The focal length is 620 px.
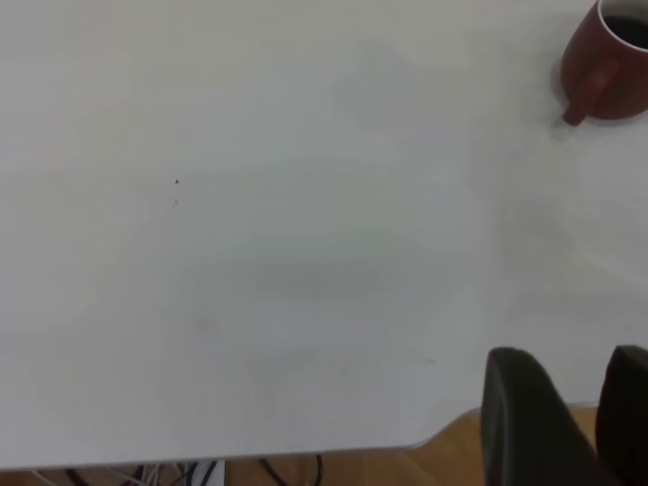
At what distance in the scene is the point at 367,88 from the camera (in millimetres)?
589

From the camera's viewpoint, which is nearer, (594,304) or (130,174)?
(594,304)

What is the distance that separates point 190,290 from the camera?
0.496 m

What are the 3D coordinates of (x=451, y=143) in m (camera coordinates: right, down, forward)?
(0.109, -0.097, 0.561)

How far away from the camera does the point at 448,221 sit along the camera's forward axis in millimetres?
526

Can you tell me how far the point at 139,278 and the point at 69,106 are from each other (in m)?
0.194

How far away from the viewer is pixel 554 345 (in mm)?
477

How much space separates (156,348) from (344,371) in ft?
0.473

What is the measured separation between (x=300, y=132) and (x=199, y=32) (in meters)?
0.158

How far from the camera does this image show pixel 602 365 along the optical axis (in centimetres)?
47.2

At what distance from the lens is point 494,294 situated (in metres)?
0.496

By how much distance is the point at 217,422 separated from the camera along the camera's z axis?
45.0 cm

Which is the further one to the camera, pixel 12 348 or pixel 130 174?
pixel 130 174

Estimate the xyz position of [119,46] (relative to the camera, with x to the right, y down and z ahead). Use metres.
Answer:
(-0.206, -0.200, 0.611)

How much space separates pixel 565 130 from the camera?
0.569m

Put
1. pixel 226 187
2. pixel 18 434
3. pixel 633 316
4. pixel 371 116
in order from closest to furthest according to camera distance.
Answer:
pixel 18 434 < pixel 633 316 < pixel 226 187 < pixel 371 116

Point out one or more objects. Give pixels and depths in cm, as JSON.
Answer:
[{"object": "cup", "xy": [608, 66], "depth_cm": 51.4}]

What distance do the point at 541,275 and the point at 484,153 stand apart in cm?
12.5
